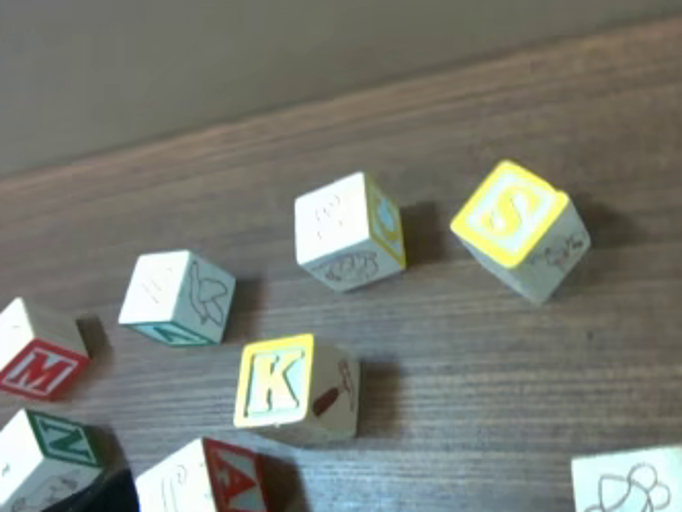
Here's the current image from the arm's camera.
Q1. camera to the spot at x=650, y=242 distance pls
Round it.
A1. 0.21 metres.

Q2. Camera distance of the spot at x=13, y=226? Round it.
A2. 0.42 metres.

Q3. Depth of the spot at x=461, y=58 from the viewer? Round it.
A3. 0.29 metres.

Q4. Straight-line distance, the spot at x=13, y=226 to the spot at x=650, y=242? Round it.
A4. 0.36 metres.

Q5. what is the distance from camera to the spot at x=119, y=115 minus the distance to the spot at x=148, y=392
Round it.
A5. 0.08 metres.

